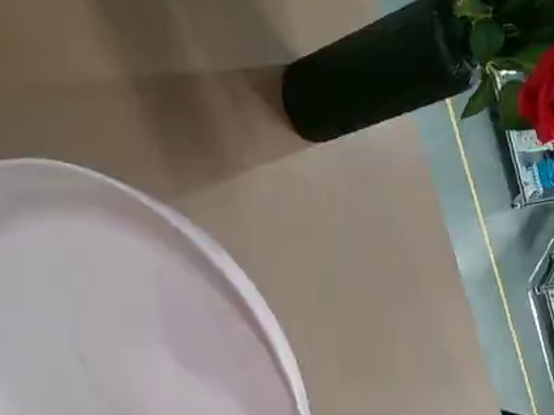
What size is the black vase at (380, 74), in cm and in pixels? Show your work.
True size ≈ 20.1 cm
Edges: (290, 120), (466, 32)
Apparent size = √((466 − 290)² + (120 − 32)²) = 197 px
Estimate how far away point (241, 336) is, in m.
0.162
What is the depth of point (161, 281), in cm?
16.5
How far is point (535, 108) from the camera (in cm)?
40.0
